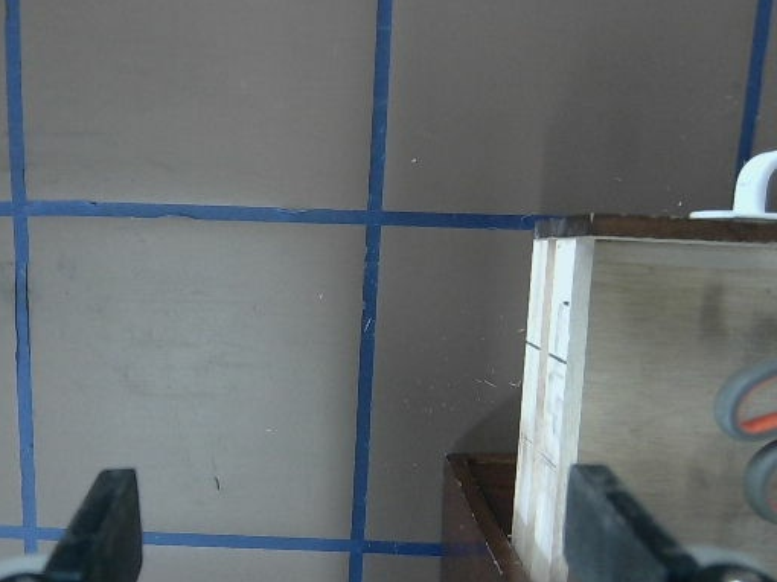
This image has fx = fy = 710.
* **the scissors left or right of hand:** Right
